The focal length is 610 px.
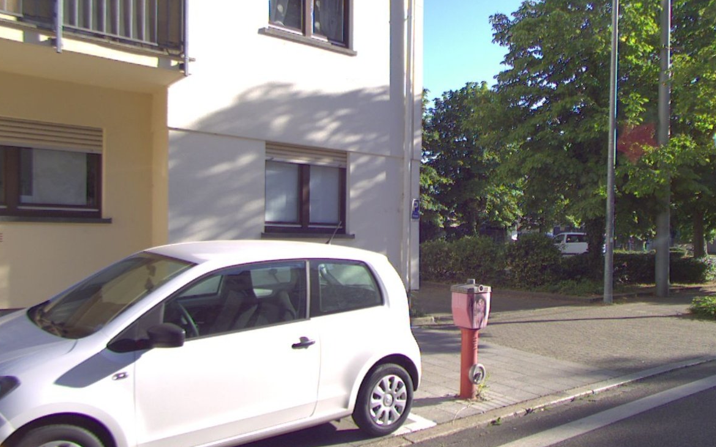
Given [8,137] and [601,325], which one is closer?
[8,137]

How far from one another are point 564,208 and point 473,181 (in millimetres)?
21589

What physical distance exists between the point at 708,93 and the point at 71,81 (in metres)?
13.0

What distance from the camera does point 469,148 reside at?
132ft

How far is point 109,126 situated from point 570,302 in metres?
9.78

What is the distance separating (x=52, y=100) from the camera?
291 inches

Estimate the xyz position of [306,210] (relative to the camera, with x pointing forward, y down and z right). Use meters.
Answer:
(9.00, -0.19, -0.75)

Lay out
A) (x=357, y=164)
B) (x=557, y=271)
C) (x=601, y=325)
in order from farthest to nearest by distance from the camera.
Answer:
1. (x=557, y=271)
2. (x=601, y=325)
3. (x=357, y=164)

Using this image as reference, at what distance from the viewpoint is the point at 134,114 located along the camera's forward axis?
8.01 metres

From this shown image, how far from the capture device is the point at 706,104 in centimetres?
1671

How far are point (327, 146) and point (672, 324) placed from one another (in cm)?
690

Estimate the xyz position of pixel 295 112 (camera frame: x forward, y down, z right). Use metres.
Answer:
(8.76, -1.53, -0.89)

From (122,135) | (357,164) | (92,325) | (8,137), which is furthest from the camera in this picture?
(357,164)

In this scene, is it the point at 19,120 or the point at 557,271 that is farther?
the point at 557,271

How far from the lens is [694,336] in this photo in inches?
382

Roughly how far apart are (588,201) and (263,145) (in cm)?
855

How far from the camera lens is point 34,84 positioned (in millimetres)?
7282

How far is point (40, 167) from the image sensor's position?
24.5 feet

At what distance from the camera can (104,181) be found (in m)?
7.76

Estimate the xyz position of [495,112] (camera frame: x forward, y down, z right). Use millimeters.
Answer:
(15558, -2753, 3557)

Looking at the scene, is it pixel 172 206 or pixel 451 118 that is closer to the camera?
pixel 172 206

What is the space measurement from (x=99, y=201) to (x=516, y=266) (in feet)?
35.4

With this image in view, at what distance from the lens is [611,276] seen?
15.9 meters
